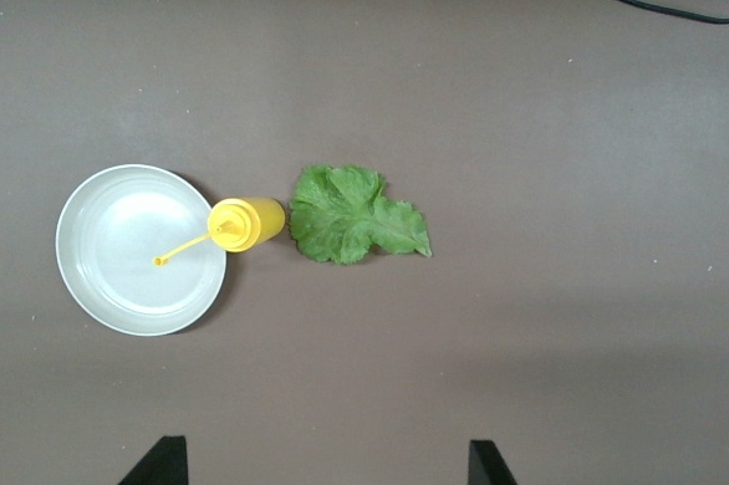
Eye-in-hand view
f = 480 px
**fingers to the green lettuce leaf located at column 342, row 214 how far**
0.407 m

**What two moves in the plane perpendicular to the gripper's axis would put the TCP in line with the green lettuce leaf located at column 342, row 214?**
left: 0.010 m, up: 0.084 m

